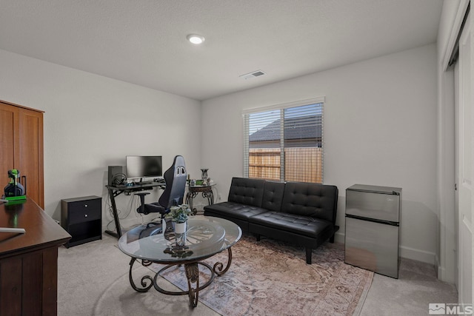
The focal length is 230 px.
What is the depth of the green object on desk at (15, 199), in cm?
201.4
